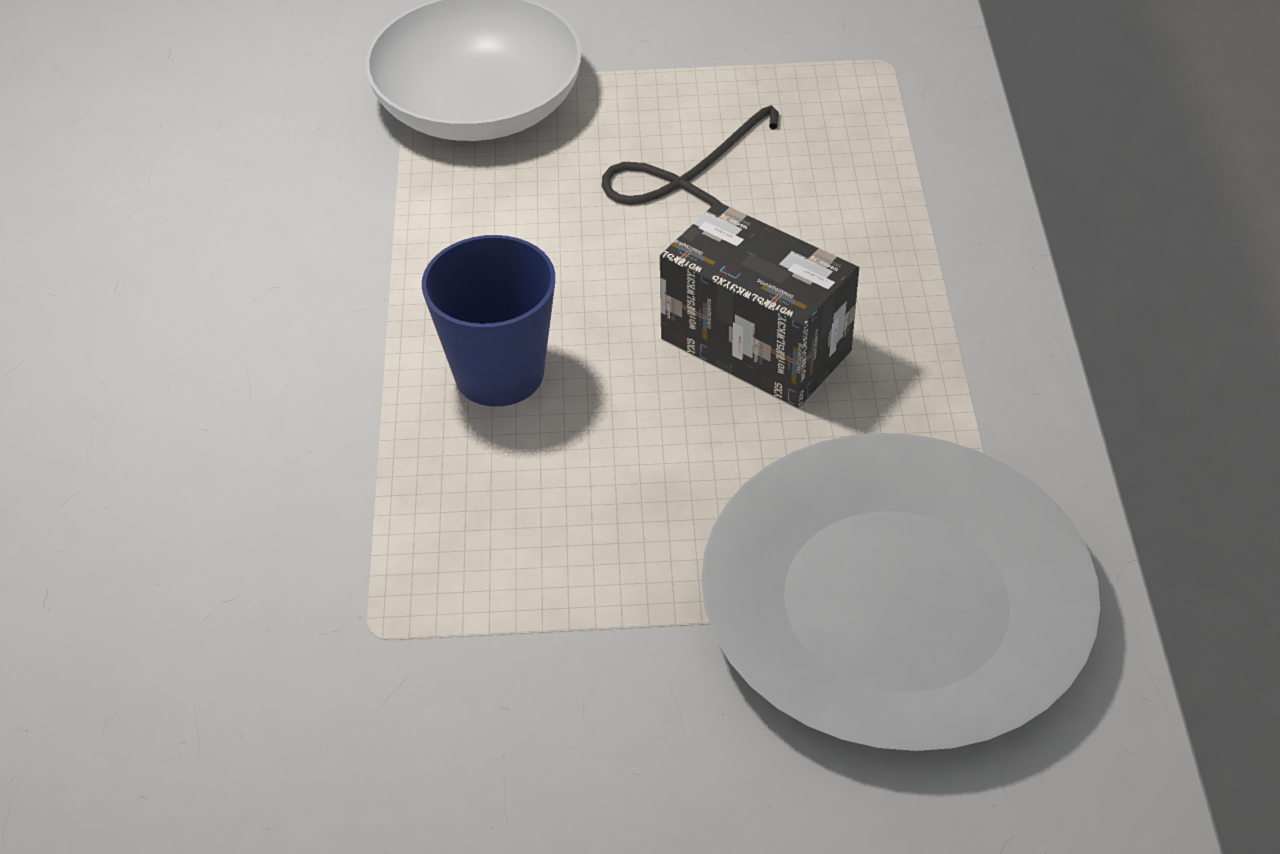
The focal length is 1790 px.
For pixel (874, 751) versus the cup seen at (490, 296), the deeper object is the cup seen at (490, 296).
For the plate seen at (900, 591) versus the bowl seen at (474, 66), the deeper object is the bowl.
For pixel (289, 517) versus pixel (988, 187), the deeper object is pixel (988, 187).
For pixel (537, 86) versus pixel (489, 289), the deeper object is pixel (537, 86).
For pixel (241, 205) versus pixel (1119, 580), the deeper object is pixel (241, 205).
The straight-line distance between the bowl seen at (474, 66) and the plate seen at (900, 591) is 0.61 m.
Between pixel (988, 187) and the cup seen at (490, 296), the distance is 0.40 m.
